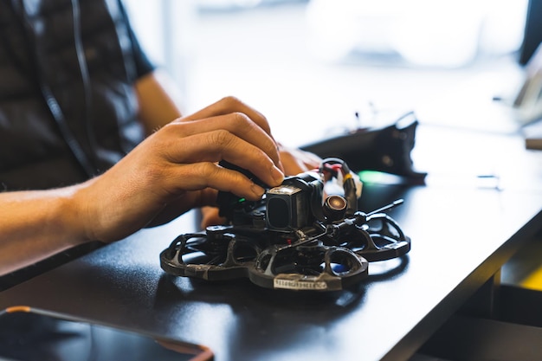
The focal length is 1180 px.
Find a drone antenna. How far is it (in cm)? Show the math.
Pixel: (387, 207)
Opposite edges: (367, 215), (403, 200)
Apparent span = sqrt((403 - 367)^2 + (215 - 200)^2) = 39 px
Physical span ≈ 3.5 cm
Distance = focal length * physical span / apparent span = 1180 * 3.5 / 39 = 105.9 cm
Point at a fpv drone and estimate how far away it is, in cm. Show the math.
Pixel: (292, 235)
Opposite edges: (160, 254), (396, 223)
Apparent span = sqrt((396 - 160)^2 + (254 - 223)^2) = 238 px
Physical span ≈ 19.8 cm
Distance = focal length * physical span / apparent span = 1180 * 19.8 / 238 = 98.2 cm
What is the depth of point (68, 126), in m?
1.44
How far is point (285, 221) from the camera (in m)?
0.97
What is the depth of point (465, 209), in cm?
118.1
